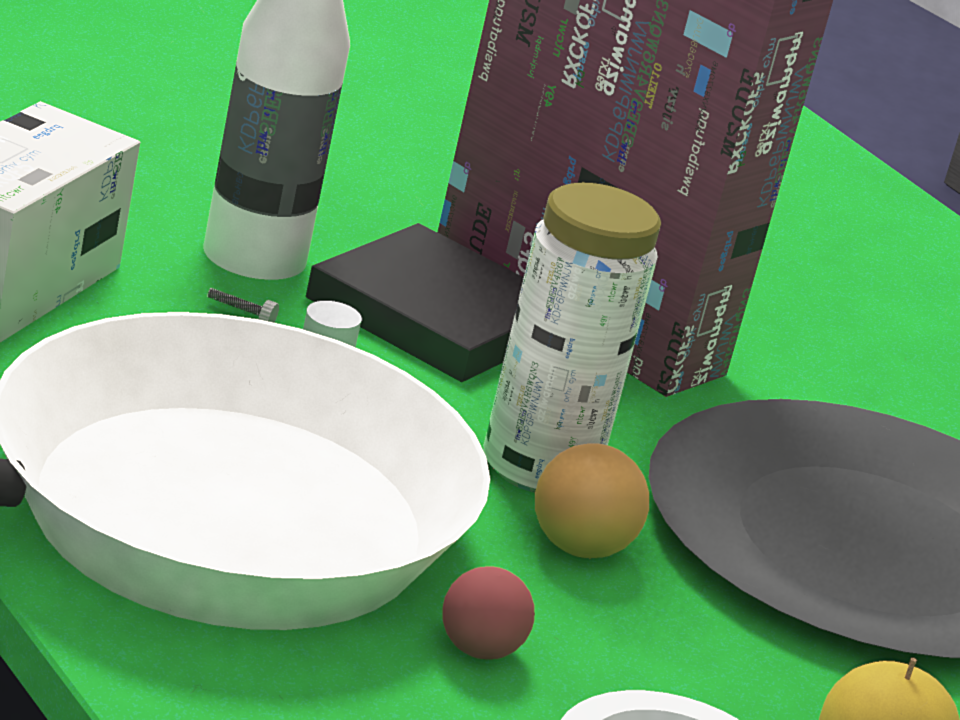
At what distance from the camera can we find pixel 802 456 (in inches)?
60.29

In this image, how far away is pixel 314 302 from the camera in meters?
1.54

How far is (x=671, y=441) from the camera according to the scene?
58.94 inches

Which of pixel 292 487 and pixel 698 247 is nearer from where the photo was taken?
pixel 292 487

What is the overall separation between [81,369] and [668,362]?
0.34 metres

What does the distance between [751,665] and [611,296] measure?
7.61 inches

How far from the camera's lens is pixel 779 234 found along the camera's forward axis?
1.80m

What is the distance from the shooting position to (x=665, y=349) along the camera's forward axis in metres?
1.56

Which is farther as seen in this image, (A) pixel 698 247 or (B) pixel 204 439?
(A) pixel 698 247

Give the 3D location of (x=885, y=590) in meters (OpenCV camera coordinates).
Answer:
(0.205, 0.117, 1.430)

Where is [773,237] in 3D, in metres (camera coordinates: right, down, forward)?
(0.186, -0.078, 1.791)

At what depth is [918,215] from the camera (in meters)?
1.87

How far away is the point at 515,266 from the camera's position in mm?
1628

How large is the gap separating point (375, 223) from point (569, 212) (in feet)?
1.05

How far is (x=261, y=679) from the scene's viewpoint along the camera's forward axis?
1258 mm

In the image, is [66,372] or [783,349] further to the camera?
[783,349]

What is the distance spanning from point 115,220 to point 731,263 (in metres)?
0.34

